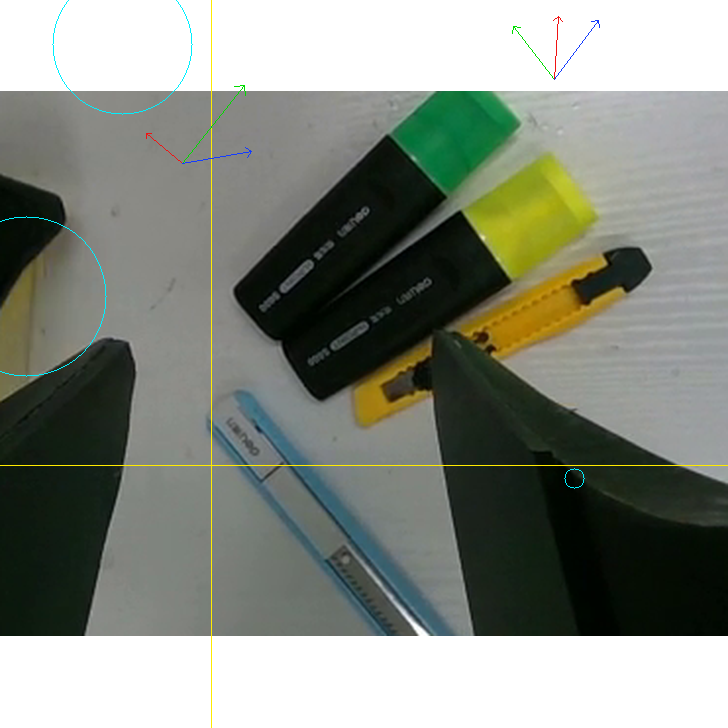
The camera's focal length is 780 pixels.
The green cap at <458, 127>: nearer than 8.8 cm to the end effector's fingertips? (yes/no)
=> no
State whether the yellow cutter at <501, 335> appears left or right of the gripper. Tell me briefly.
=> From what I can see, right.
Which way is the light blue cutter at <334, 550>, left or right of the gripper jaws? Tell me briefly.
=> My answer: right.
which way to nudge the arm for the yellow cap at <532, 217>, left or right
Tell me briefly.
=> Right, no doubt.
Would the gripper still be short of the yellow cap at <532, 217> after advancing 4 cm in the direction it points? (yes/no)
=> yes
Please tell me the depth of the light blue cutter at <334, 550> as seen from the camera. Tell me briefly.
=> Depth: 25 cm.
